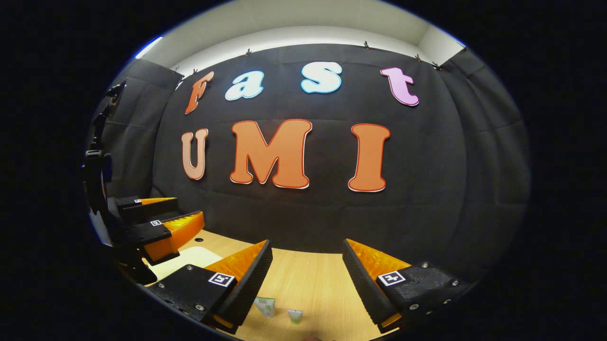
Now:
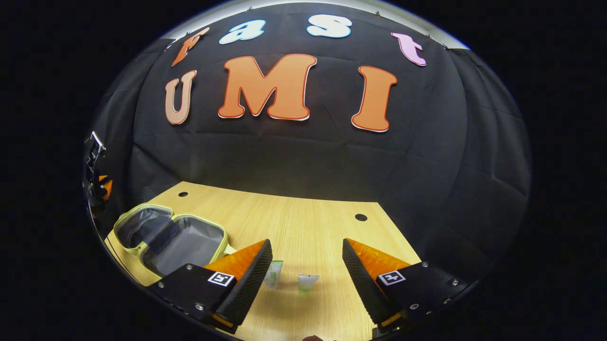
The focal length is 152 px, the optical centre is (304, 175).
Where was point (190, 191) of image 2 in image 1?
[206, 238]
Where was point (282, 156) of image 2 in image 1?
[288, 217]
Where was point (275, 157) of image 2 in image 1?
[281, 218]
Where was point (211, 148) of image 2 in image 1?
[226, 205]
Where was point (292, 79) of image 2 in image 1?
[292, 149]
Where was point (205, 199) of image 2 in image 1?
[219, 246]
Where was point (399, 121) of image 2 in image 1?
[396, 176]
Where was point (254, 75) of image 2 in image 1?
[258, 142]
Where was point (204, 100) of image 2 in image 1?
[217, 161]
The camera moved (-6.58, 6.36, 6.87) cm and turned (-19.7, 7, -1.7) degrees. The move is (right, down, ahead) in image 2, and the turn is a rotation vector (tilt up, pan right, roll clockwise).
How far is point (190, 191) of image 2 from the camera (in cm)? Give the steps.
Same point in image 1: (206, 238)
Lens distortion: too large to triangulate
Estimated depth ~ 57.8 cm
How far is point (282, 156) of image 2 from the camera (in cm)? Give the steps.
Same point in image 1: (288, 217)
Lens distortion: too large to triangulate
Estimated depth ~ 55.4 cm
